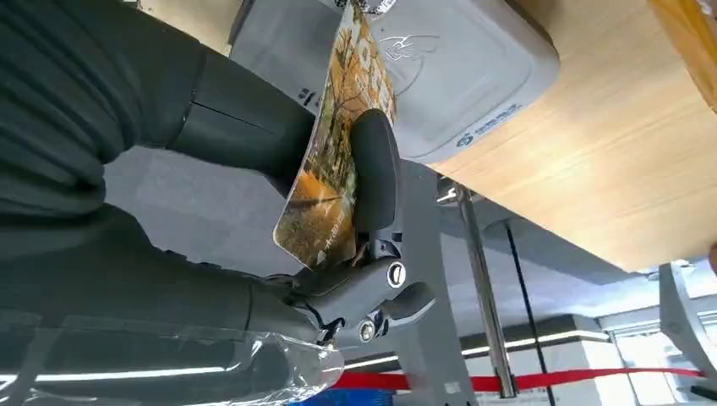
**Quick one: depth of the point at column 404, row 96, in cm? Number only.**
14.6

